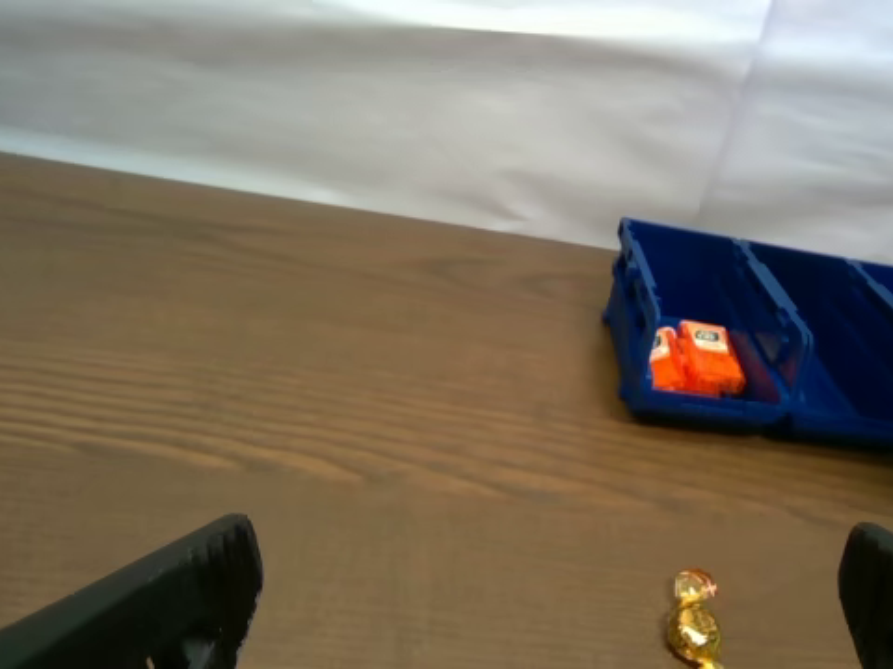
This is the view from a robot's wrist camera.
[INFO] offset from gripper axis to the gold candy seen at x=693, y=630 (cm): right by 6.1, then down by 16.0
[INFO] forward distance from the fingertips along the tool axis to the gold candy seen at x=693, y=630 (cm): 11.2
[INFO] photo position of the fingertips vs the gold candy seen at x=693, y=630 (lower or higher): higher
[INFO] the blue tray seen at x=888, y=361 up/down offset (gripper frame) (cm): down by 13.4
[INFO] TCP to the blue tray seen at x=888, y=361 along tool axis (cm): 32.0
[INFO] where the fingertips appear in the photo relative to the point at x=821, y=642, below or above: above
